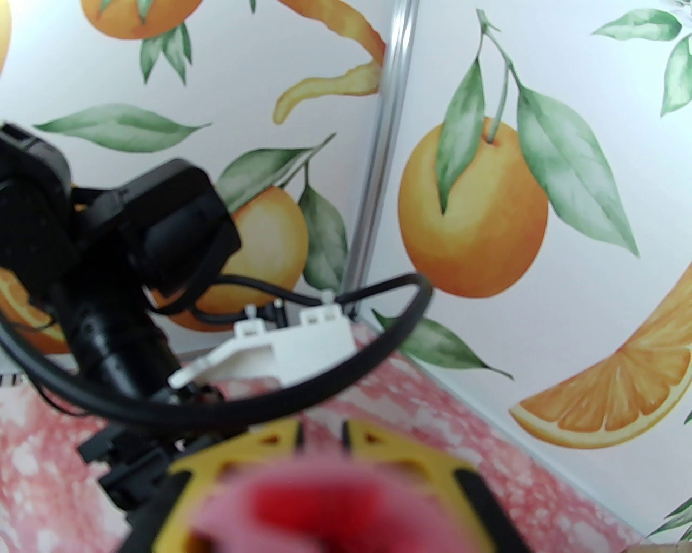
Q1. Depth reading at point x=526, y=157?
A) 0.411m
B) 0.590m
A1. A

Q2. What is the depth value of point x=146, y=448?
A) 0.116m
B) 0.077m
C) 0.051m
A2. A

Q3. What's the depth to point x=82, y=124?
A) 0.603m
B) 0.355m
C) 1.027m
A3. B

